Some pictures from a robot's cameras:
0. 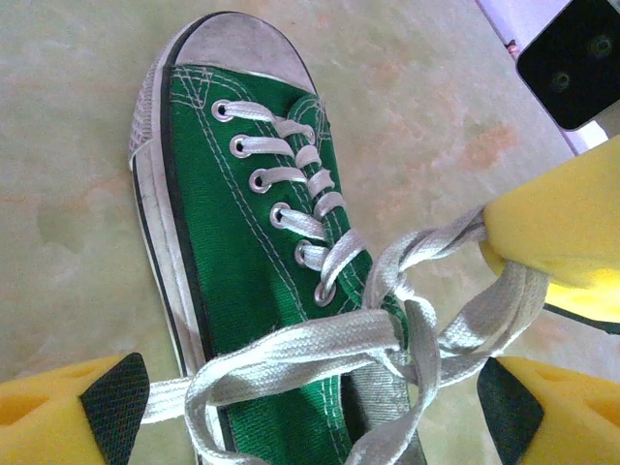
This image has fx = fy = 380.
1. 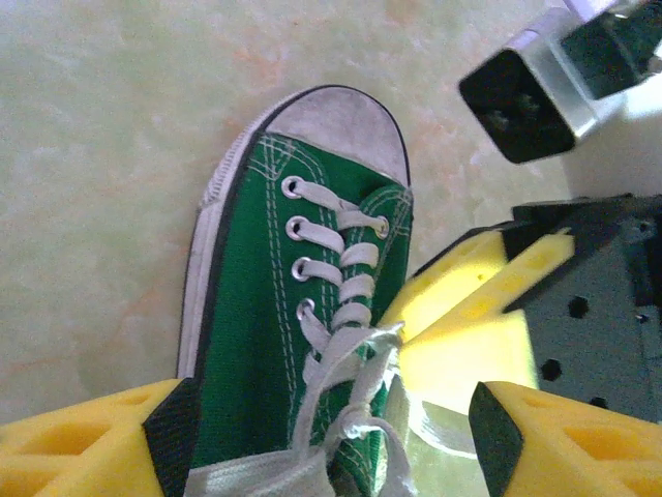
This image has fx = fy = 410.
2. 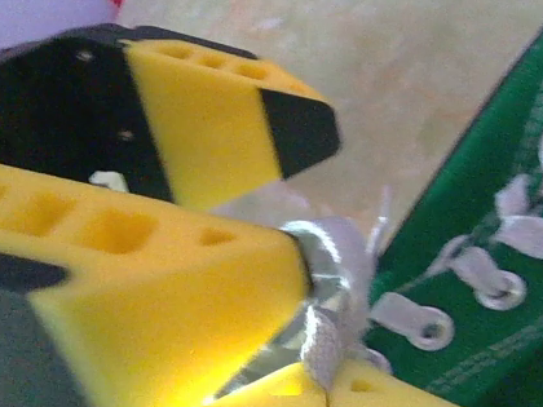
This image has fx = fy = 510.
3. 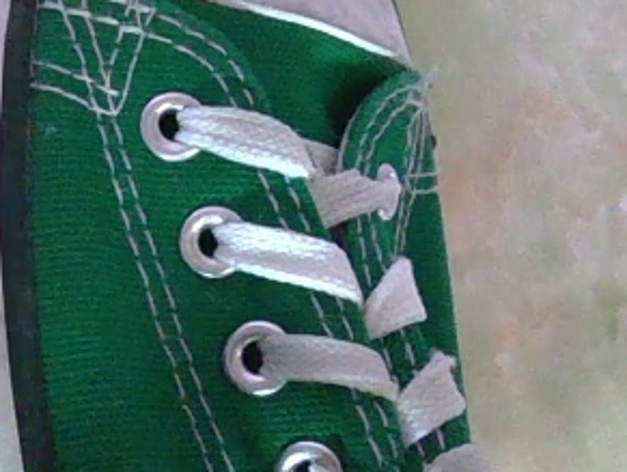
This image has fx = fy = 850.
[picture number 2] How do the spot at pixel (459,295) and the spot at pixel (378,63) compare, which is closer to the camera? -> the spot at pixel (459,295)
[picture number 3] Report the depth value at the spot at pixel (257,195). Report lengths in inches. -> about 4.6 inches
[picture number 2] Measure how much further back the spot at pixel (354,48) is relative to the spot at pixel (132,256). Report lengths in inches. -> about 6.2 inches
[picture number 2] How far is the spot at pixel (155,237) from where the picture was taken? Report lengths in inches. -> about 3.1 inches
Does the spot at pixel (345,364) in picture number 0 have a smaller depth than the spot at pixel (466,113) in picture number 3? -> yes
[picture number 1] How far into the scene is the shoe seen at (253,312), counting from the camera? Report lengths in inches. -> about 5.5 inches
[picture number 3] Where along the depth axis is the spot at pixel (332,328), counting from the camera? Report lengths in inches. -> about 4.4 inches
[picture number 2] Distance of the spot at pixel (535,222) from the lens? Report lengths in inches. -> about 3.8 inches
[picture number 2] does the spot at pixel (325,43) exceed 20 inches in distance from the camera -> no
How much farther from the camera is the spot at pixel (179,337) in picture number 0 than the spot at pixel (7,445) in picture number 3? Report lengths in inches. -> 1.3 inches
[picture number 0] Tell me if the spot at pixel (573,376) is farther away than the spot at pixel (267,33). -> no
